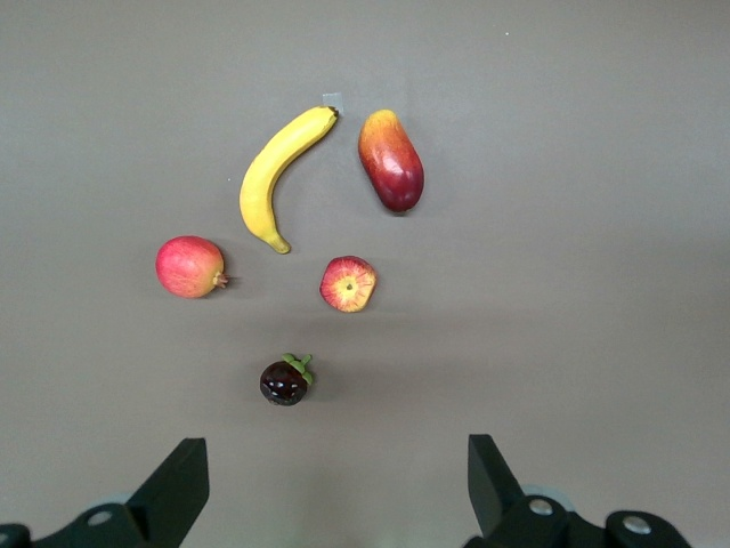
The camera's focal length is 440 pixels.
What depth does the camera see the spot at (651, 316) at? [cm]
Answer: 59.0 centimeters
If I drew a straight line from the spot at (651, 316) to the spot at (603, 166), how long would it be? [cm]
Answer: 21.3 centimeters
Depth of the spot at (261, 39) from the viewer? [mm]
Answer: 537 millimeters
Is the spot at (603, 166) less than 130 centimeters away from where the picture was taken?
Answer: yes
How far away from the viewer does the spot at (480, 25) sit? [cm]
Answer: 53.2 centimeters
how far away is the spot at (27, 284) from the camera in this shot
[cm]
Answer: 59.4 centimeters
